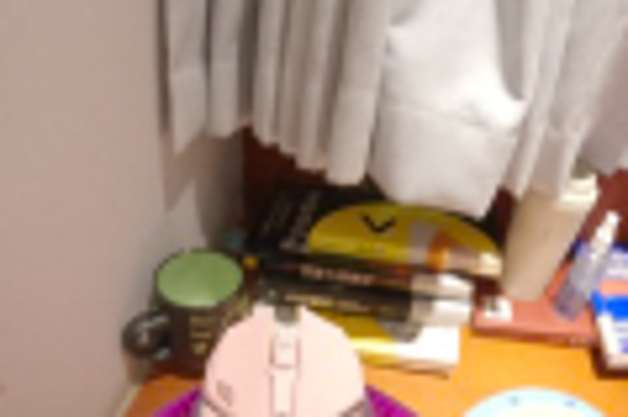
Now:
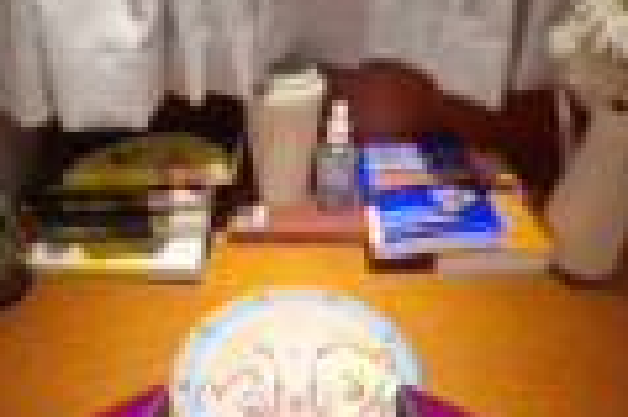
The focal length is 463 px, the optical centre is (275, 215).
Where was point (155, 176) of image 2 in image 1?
[422, 256]
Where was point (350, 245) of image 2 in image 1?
[579, 349]
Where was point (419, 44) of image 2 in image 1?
out of view
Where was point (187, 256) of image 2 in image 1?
[446, 347]
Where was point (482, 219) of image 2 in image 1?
out of view
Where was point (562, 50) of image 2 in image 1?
out of view
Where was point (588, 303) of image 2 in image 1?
out of view
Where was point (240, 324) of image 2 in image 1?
out of view
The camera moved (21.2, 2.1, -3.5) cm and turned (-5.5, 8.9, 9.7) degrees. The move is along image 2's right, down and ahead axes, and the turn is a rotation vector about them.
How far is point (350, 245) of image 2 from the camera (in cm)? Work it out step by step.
Match in image 1: (579, 349)
Lens distortion: too large to triangulate
Depth ≈ 53.5 cm
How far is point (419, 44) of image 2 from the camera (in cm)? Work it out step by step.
Match in image 1: out of view, so can't triangulate
Depth ≈ 49.7 cm
